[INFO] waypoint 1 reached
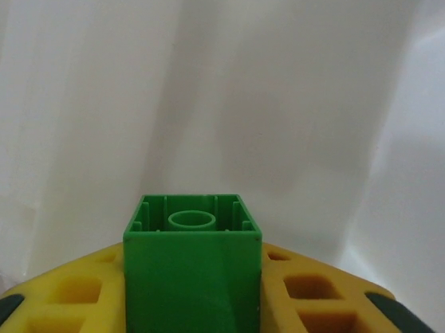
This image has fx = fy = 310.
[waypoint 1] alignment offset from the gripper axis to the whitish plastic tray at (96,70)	4.8 centimetres to the left, 3.6 centimetres up
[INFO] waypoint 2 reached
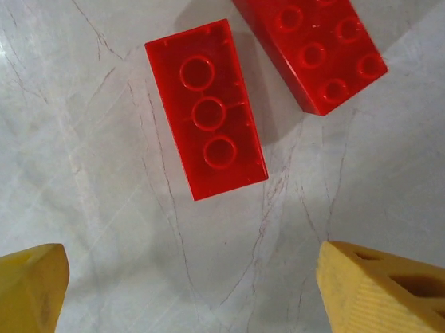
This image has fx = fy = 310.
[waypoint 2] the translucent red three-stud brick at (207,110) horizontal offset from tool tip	0.6 centimetres to the right
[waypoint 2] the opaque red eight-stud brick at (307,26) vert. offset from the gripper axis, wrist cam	6.0 centimetres up
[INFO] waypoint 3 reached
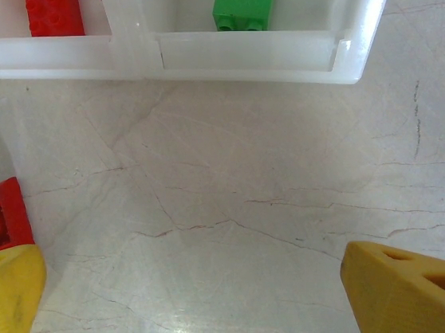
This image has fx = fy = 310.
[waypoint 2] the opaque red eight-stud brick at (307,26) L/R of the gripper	right
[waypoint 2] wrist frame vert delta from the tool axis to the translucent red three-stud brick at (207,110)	3.0 centimetres up
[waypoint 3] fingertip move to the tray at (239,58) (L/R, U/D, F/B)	2.6 centimetres to the right, 3.9 centimetres up, 10.2 centimetres forward
